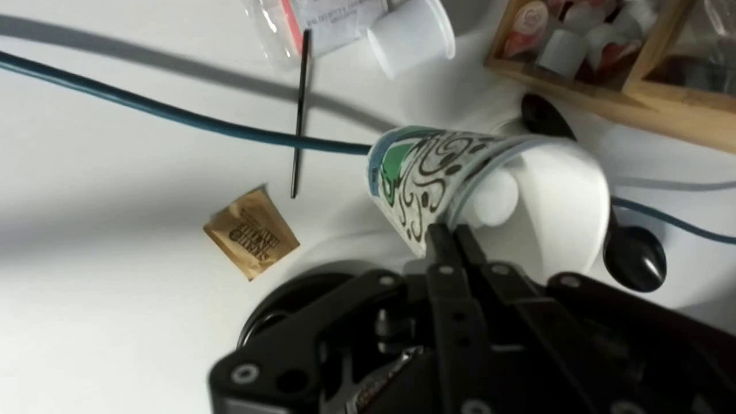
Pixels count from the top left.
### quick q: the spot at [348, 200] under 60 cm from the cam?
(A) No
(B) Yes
B

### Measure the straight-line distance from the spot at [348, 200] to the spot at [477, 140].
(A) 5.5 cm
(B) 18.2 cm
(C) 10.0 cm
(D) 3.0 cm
B

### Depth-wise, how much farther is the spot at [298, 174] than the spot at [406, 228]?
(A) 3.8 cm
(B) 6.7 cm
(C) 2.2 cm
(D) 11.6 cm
D

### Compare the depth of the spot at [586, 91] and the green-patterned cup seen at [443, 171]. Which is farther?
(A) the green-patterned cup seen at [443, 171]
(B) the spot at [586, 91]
B

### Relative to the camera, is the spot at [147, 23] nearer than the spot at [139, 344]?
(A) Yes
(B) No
A

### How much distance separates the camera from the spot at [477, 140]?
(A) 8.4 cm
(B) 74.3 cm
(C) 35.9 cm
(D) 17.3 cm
D

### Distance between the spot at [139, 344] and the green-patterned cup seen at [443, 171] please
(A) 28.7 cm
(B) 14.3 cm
A

